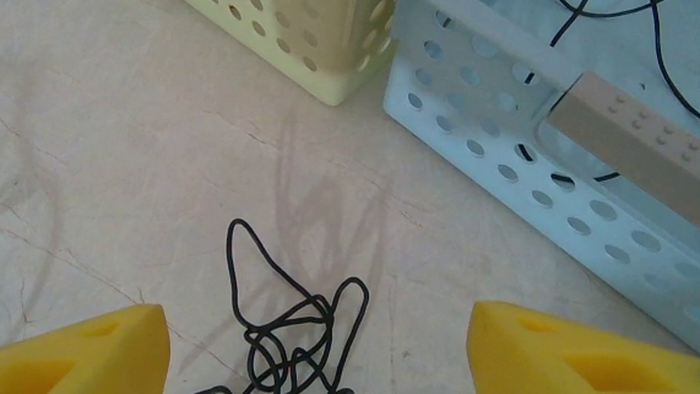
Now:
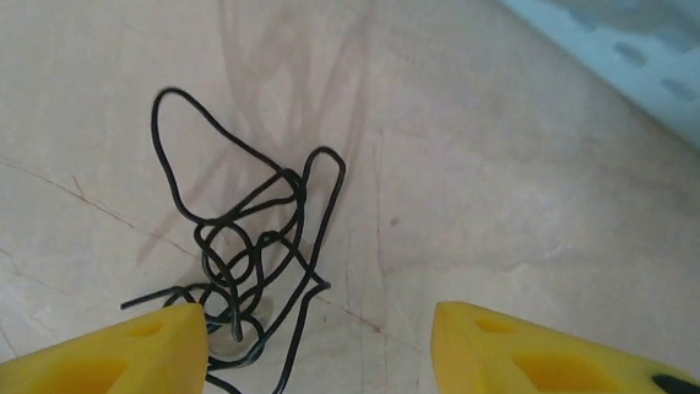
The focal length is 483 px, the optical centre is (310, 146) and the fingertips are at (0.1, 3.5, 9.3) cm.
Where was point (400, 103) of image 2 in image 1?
[410, 256]
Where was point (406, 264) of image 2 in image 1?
out of view
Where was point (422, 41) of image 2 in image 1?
[426, 212]
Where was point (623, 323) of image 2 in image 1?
out of view
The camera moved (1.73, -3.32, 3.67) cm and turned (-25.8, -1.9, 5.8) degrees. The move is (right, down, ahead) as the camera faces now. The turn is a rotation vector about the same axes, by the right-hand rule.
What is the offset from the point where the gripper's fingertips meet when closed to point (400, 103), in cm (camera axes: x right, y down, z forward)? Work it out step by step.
Same point in image 1: (410, 256)
Lens distortion: small
Corrected for the turn = (410, 256) rotated by (25.8, 1.9, -5.8) degrees = (427, 23)
Parallax in y = 23 - 103 = -80 px
Pixels from centre = 23 - 146 = -123 px
Depth = (focal length * move down - pixels from centre * move ahead) / parallax = (483 * (-3.32) - (-123) * 3.67) / (-80) = (-1603.56 - (-451.41)) / (-80) = -1152.15 / (-80) = 14.4 cm
Right of the camera = (x - centre x) * depth / focal length = (400 - 310) * 14.4 / 483 = 2.7 cm
Down from the camera = (y - centre y) * depth / focal length = (103 - 146) * 14.4 / 483 = -1.3 cm
Offset = (right, down, depth) - fingertips = (2.7, -1.3, 14.4) - (0.1, 3.5, 9.3) = (2.6, -4.8, 5.1) cm
If I closed now, would that point be between the fingertips? no
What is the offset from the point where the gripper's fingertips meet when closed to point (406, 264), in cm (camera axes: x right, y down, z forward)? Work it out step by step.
Same point in image 1: out of view, so can't triangulate
Estimated depth: about 14.1 cm
Right of the camera = (x - centre x) * depth / focal length = (406 - 310) * 14.1 / 483 = 2.8 cm
Down from the camera = (y - centre y) * depth / focal length = (264 - 146) * 14.1 / 483 = 3.4 cm
Offset = (right, down, depth) - fingertips = (2.8, 3.4, 14.1) - (0.1, 3.5, 9.3) = (2.7, -0.1, 4.8) cm
If I closed now, would that point be between the fingertips? no
